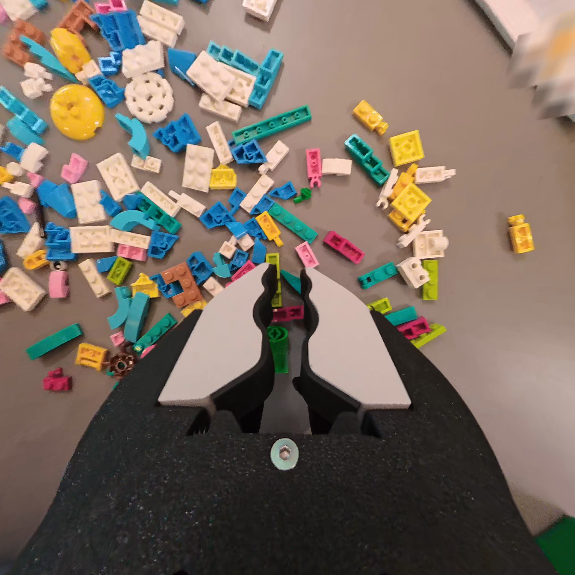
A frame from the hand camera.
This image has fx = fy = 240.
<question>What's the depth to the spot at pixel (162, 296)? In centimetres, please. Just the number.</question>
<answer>15.4</answer>
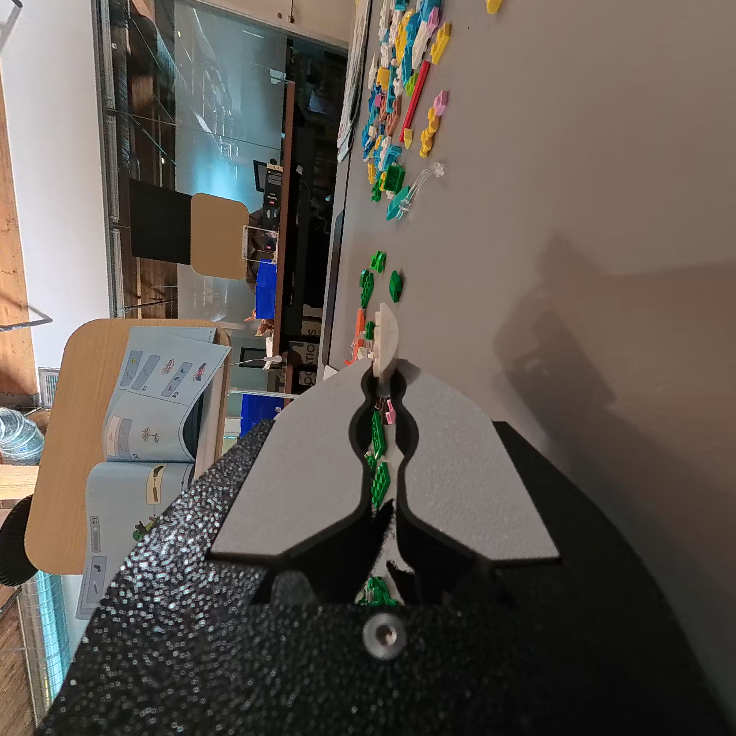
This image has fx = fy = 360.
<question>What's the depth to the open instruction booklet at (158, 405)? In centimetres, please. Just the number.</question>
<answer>46.1</answer>
